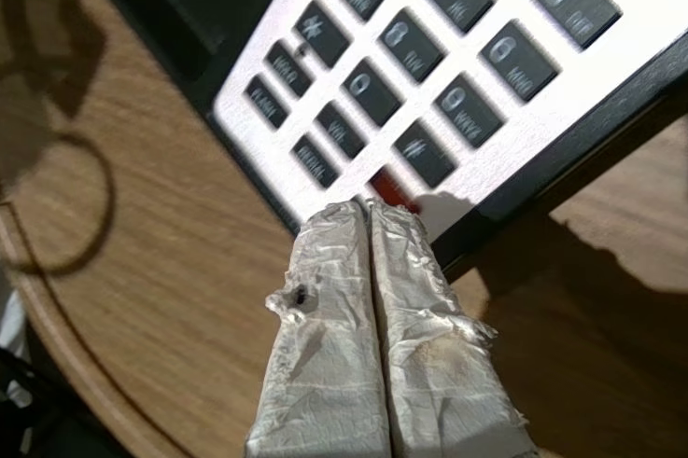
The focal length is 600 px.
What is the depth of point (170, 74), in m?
0.190
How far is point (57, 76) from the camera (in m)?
0.261
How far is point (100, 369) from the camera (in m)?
0.292
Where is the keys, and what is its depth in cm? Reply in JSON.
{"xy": [421, 42], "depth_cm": 13.7}
